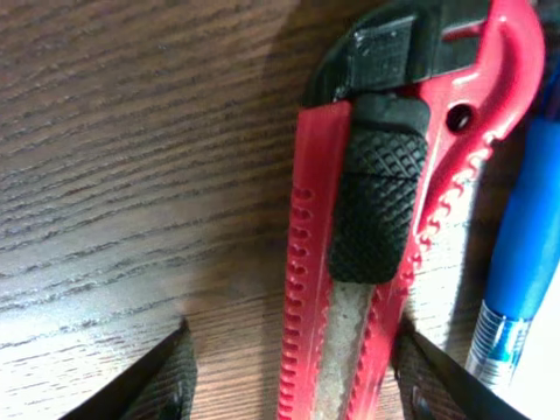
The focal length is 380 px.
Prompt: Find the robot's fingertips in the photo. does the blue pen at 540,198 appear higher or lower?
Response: higher

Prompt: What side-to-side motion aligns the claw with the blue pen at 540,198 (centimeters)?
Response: right 4.5

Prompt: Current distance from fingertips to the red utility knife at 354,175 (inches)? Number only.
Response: 2.0

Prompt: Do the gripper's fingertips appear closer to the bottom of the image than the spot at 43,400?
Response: no

